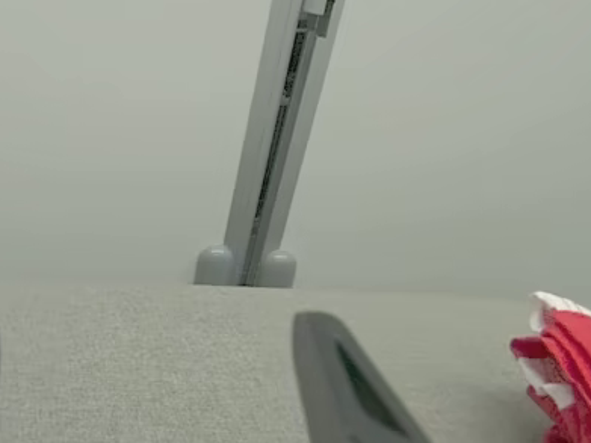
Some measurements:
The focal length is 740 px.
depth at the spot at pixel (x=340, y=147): 0.801 m
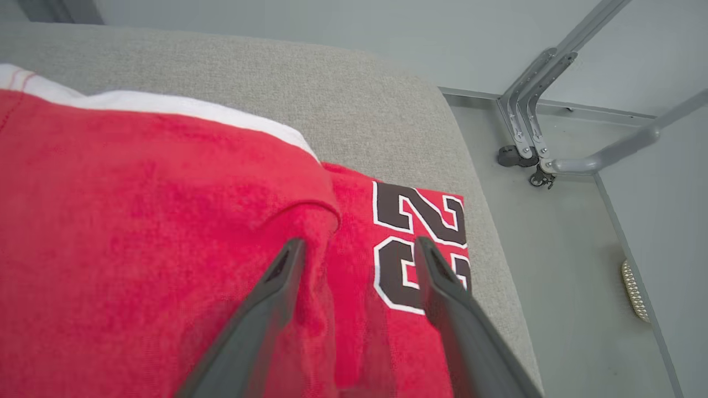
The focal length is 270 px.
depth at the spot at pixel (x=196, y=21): 0.475 m
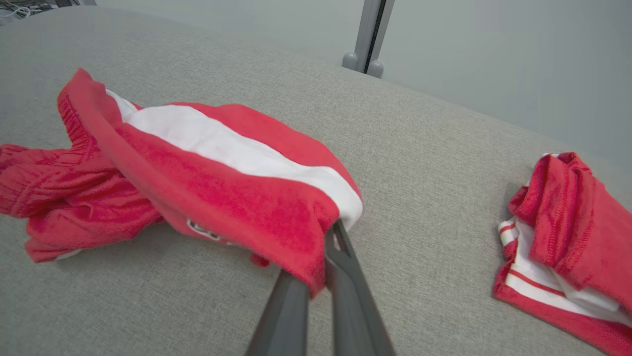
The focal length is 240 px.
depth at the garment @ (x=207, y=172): 0.118 m
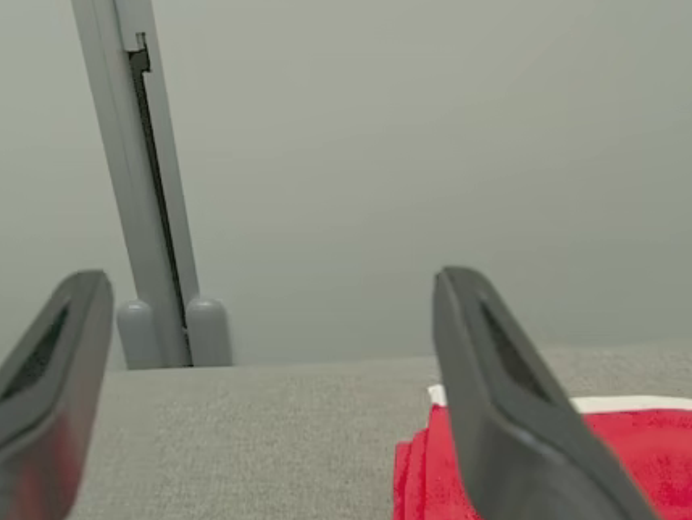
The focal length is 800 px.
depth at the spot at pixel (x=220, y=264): 0.765 m
